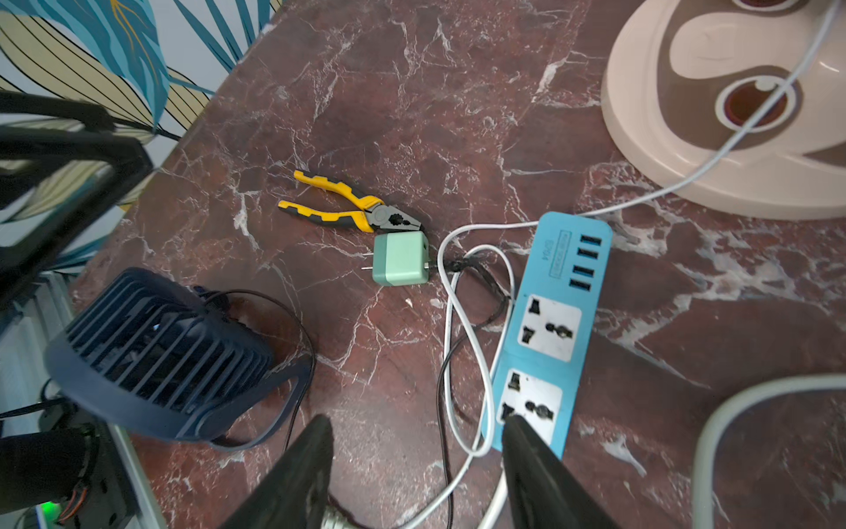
Q: Of the light-blue power strip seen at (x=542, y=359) and the pliers, which is nearer to your fingertips?
A: the light-blue power strip
Q: quick check: the green adapter block left or right of the tool tip
A: left
Q: Guess how far the green adapter block is from the lens.
A: 25.9 cm
